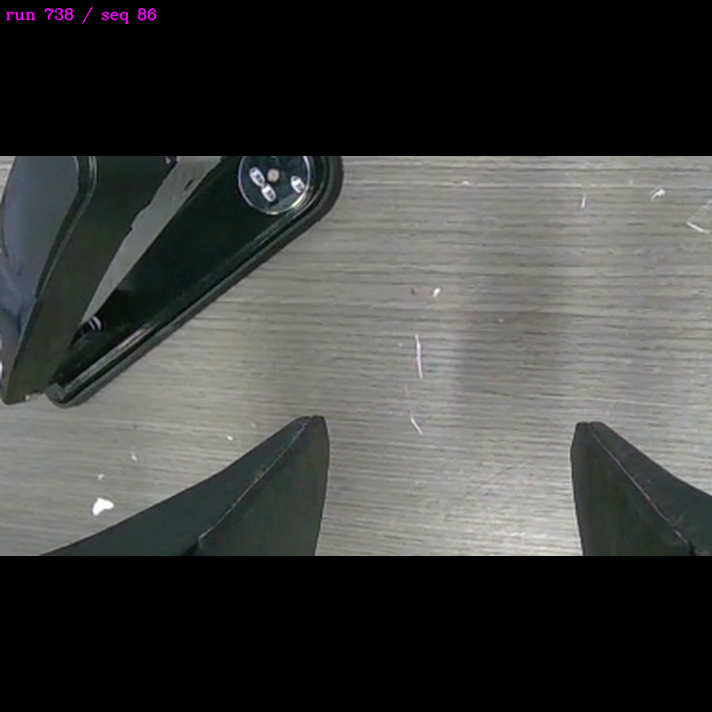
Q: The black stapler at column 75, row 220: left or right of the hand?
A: Left.
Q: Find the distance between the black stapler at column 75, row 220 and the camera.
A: 7.4 inches.
